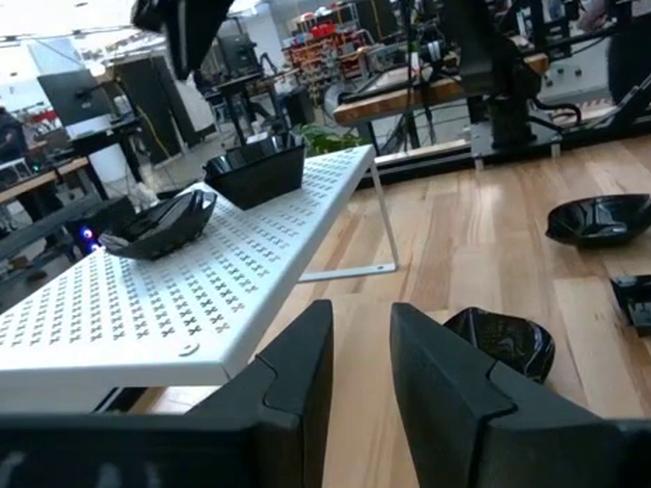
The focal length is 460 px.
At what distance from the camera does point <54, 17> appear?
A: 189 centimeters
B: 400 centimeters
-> B
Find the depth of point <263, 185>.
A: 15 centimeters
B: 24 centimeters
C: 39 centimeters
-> C
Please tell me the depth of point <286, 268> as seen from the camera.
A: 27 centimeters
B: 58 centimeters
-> A
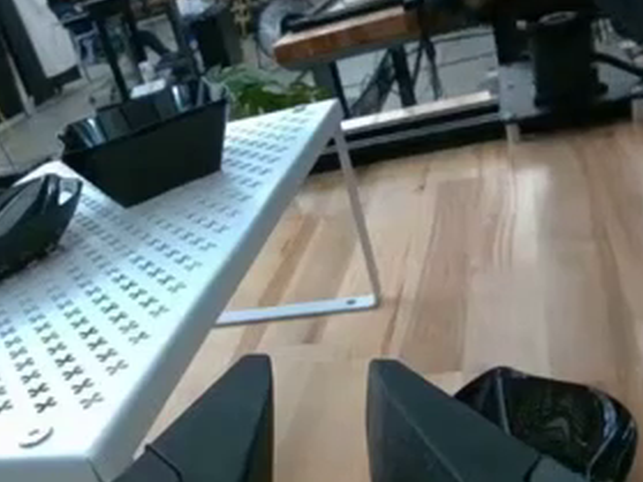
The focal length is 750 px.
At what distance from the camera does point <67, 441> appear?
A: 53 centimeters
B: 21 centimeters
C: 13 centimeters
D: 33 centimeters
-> B
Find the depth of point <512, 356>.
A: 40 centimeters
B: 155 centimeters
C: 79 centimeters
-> A
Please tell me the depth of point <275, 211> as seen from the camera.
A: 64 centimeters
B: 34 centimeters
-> B
